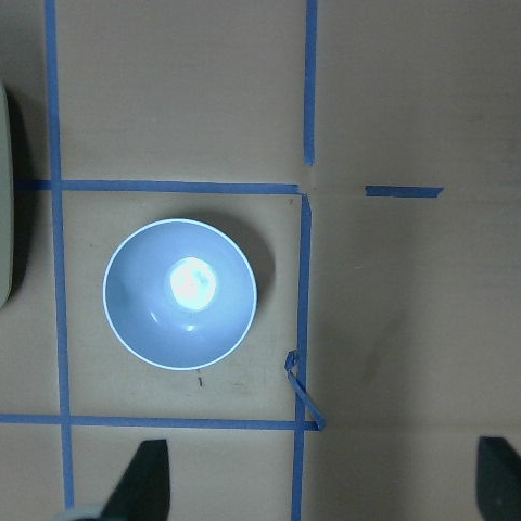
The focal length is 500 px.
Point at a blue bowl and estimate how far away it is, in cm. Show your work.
Location: (179, 281)
Edge pixels: (103, 294), (256, 294)
Size in the image = 256 - 103 = 153 px
Real size ≈ 13.6 cm
Depth = focal length * real size / size in the image = 500 * 13.6 / 153 = 44.4 cm
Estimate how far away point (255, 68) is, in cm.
46.4
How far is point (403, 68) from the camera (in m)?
0.46
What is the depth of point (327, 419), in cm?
51.4
